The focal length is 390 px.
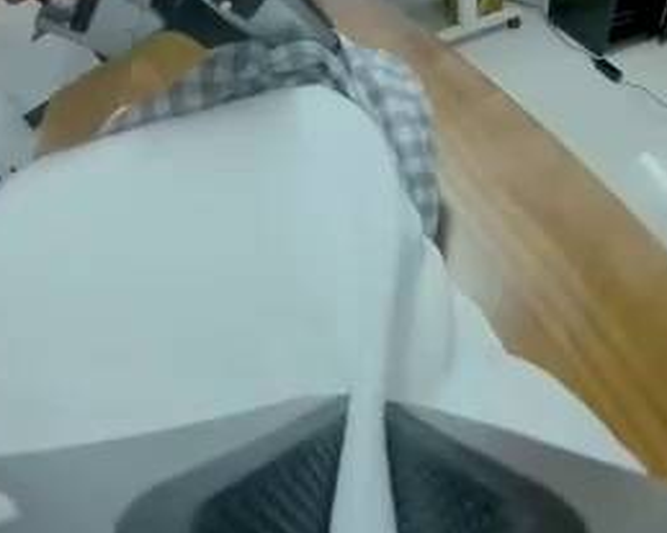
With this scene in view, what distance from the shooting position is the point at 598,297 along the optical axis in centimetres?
24.3

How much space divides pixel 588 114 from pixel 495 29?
2.024ft

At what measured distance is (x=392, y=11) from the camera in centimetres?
44.6

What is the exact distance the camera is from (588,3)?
3.537ft

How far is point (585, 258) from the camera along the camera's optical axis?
0.256m

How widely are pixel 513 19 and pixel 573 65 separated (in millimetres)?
365

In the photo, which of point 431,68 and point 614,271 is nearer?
point 614,271

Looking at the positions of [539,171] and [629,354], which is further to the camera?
[539,171]

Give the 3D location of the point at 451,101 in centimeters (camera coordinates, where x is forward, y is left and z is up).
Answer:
(35.2, -11.6, 16.1)

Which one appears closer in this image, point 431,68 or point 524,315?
point 524,315

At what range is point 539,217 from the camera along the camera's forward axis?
11.01 inches

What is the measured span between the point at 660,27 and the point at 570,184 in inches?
64.67

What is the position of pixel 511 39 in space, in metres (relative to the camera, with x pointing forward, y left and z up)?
(1.362, -0.736, 0.936)

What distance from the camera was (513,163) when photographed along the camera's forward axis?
0.305m

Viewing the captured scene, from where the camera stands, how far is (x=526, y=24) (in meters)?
1.378

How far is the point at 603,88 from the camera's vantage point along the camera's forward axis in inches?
44.77

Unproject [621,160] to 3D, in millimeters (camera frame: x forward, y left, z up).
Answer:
(1013, -906, 309)

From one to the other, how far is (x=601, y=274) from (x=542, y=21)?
1694mm

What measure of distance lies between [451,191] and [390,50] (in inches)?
8.54

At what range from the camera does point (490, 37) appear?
1.402 metres

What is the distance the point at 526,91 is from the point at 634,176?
503mm
